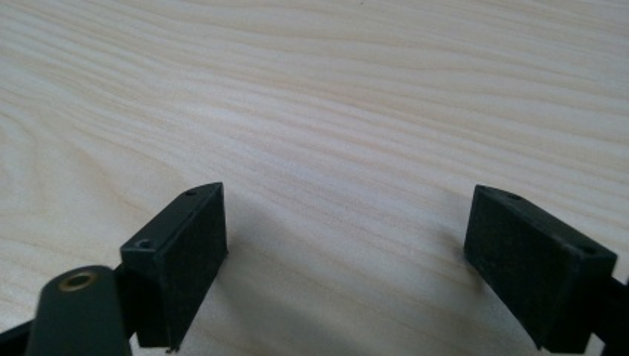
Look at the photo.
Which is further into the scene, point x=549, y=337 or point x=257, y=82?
Point x=257, y=82

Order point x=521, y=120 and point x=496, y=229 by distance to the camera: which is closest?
Point x=496, y=229

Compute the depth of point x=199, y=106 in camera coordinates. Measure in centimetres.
13.3 cm

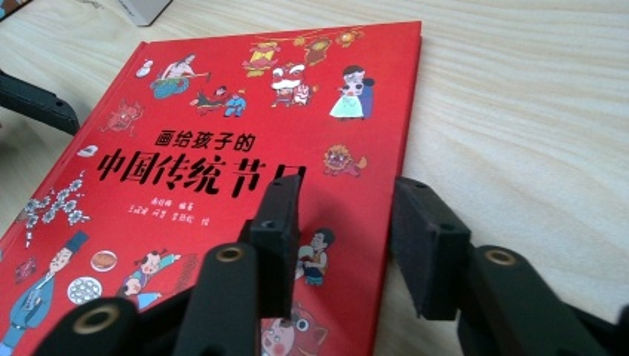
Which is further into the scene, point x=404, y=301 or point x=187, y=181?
Point x=187, y=181

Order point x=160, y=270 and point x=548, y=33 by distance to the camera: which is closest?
Point x=160, y=270

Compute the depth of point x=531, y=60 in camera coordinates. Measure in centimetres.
13.6 cm

